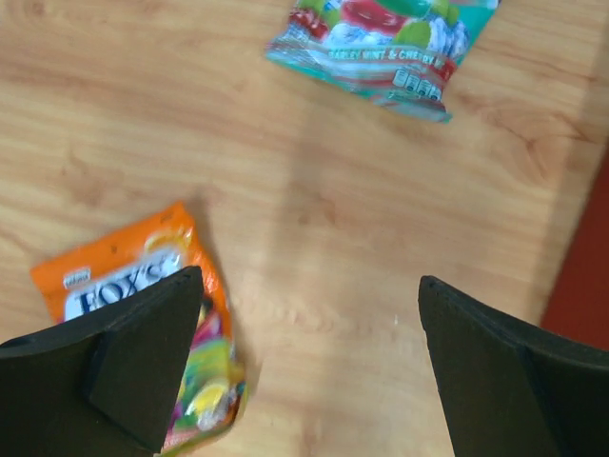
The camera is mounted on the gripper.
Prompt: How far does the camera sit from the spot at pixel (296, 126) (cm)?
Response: 27.7

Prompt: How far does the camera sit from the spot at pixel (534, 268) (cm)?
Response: 27.3

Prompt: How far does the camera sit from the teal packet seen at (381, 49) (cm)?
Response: 24.3

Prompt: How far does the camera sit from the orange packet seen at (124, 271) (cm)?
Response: 26.2

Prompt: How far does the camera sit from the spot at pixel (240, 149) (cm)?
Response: 27.9

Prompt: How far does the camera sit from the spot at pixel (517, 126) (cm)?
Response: 27.0

